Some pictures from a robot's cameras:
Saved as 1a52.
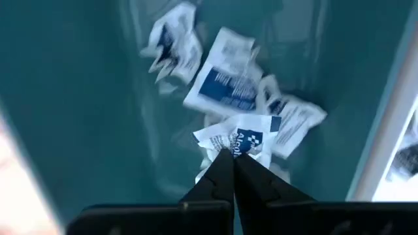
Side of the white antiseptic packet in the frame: right.
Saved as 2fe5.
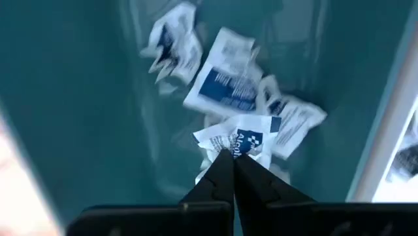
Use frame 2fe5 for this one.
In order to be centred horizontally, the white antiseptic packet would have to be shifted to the left.
